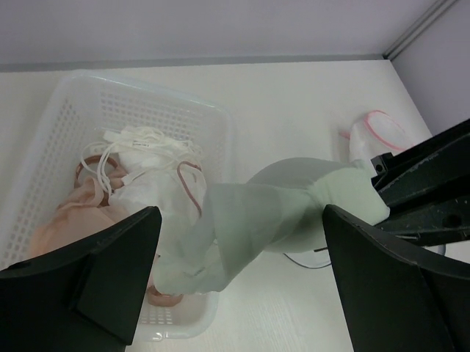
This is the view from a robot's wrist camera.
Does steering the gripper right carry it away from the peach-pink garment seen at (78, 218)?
Yes.
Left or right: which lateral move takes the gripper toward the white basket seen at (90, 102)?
Left.
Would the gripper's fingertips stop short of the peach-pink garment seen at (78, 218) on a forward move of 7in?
No.
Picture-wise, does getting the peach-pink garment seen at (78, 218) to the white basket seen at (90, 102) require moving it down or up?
Up.
